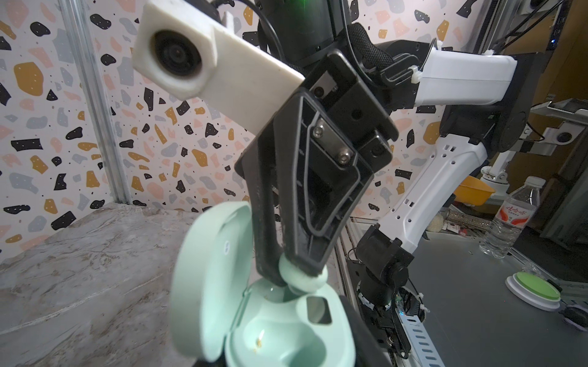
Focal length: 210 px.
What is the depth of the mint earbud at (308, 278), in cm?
8.3
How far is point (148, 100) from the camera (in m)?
0.594
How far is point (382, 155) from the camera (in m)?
0.123
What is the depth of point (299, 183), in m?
0.090
